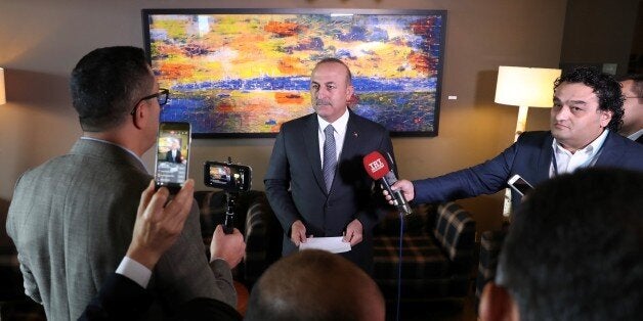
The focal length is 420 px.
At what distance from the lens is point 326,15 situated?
3.41 m

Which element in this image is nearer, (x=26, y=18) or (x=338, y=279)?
(x=338, y=279)

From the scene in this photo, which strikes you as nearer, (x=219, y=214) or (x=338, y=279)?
(x=338, y=279)

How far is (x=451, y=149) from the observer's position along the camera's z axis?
382cm

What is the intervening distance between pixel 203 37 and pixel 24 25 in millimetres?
1375

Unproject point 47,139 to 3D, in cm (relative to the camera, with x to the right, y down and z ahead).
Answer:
(-228, -17, 350)

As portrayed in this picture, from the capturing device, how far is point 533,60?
3.70 m

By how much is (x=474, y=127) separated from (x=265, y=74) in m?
1.91

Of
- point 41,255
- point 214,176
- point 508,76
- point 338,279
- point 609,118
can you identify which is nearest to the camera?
point 338,279

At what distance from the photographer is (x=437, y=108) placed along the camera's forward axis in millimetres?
3660

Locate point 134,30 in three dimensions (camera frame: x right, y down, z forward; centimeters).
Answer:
(-150, -105, 338)

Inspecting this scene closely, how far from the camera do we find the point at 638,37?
2930mm

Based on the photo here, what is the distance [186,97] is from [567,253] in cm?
341

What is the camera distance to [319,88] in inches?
80.8

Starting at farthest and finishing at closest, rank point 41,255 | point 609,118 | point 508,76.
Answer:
point 508,76, point 609,118, point 41,255

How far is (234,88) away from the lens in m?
3.51

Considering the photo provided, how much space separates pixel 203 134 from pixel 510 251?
331 cm

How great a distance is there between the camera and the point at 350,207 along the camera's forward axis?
80.3 inches

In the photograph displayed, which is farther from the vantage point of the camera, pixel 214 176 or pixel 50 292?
pixel 214 176

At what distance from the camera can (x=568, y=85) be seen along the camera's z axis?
1688 mm

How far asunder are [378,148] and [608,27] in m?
2.45

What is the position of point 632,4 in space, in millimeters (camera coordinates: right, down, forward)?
(2216, -1113, 3000)

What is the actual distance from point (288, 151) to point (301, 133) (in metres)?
0.11
